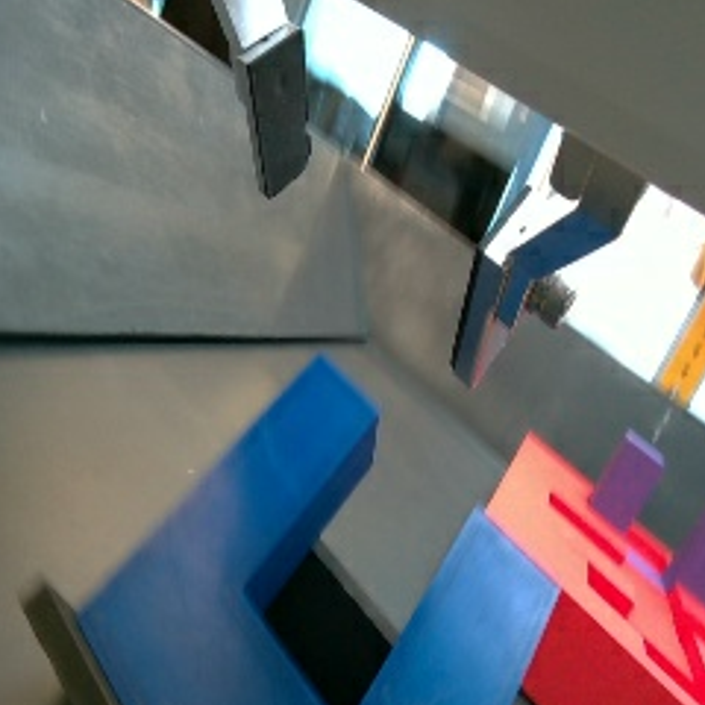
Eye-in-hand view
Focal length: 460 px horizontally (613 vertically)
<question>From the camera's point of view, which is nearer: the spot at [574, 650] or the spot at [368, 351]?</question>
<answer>spot at [574, 650]</answer>
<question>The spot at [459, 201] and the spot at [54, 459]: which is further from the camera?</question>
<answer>spot at [459, 201]</answer>
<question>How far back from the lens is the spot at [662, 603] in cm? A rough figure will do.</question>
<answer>35</answer>
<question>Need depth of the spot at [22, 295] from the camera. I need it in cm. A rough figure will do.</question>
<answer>24</answer>
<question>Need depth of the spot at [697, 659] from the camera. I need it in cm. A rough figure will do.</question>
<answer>29</answer>
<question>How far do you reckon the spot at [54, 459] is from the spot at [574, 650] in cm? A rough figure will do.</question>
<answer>27</answer>
